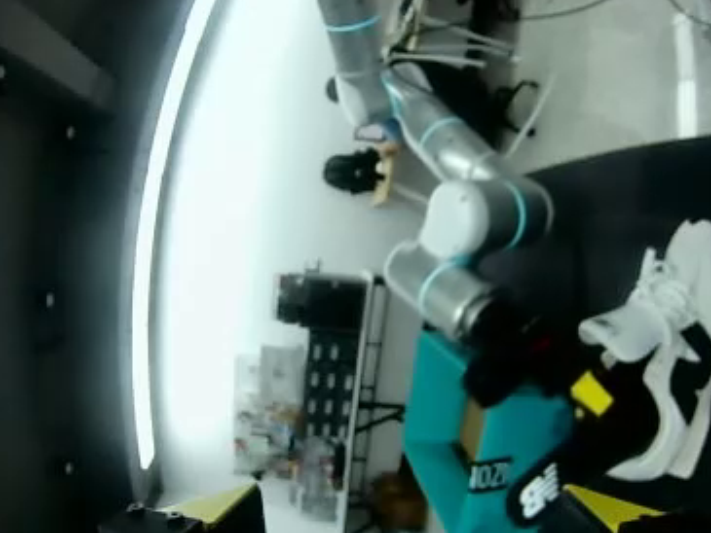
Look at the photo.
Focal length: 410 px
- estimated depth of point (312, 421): 308.7 centimetres
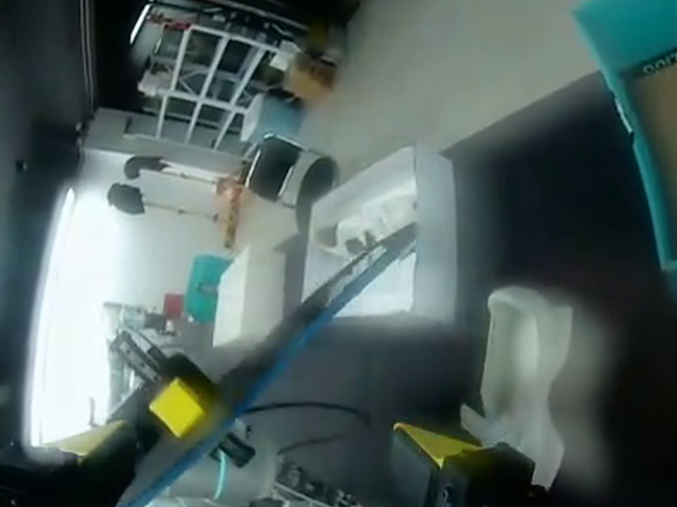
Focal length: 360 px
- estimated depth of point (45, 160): 359.0 centimetres
